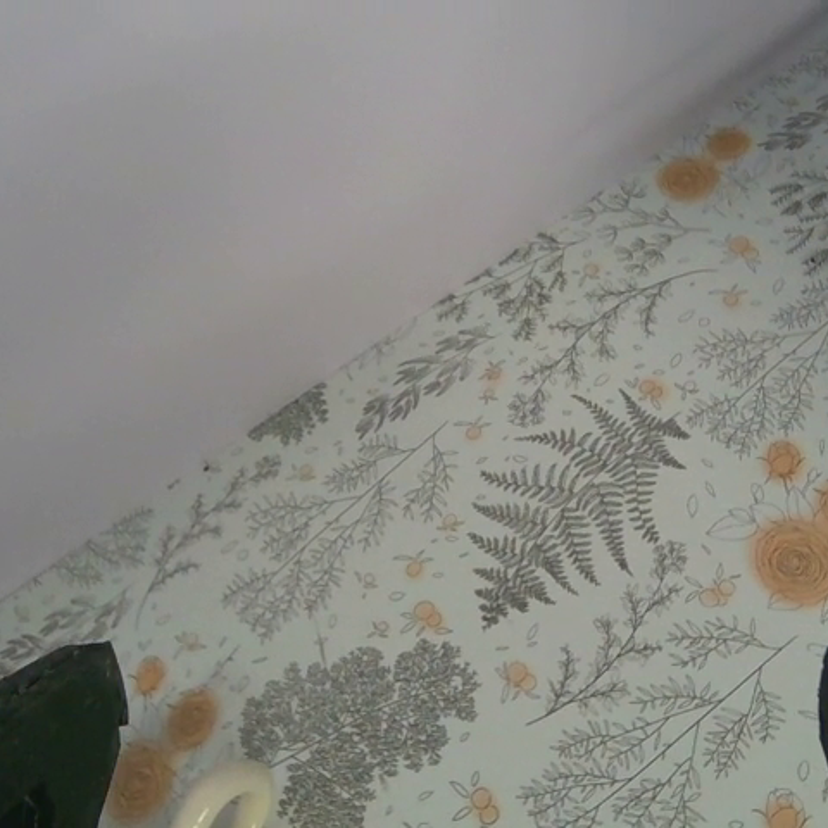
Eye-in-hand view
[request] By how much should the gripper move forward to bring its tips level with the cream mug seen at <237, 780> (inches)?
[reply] around 6 in
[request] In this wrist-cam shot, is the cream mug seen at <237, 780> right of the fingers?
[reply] no
